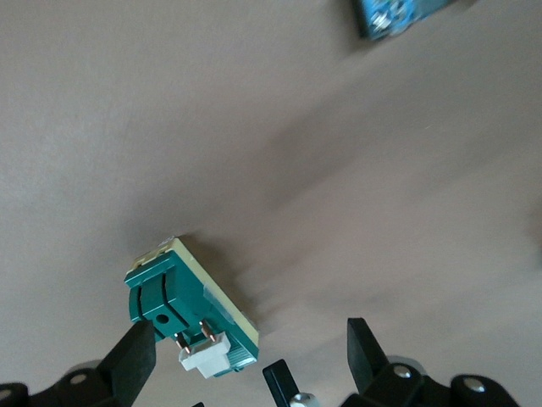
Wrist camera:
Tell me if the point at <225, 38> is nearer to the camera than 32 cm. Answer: yes
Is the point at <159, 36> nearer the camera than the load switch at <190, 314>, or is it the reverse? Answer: point at <159, 36>
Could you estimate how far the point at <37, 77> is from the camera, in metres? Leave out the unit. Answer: 0.196
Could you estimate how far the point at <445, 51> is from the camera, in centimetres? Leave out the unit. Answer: 19.5
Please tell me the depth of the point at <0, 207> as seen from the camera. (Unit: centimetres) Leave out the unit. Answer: 23.4
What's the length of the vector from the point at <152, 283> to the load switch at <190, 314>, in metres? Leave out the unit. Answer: 0.035
